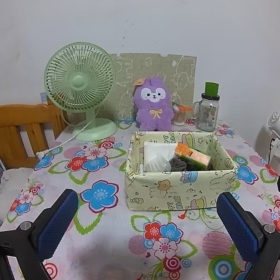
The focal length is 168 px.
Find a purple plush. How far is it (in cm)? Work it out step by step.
Position in the image: (154, 107)
Endpoints: (135, 107), (171, 102)
Size in pixels = sqrt((171 - 135)**2 + (107 - 102)**2) = 36 px
Real size ~ 13.7 cm
Depth = focal length * real size / size in pixels = 168 * 13.7 / 36 = 63.9 cm
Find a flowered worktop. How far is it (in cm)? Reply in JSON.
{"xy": [116, 251], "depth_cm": 23.0}
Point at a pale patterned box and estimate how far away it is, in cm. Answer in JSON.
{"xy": [179, 189], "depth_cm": 26.7}
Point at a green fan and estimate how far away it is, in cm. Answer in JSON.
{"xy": [80, 88], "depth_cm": 42.9}
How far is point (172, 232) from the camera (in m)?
0.265
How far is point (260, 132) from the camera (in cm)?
82.1
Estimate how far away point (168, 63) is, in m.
0.629
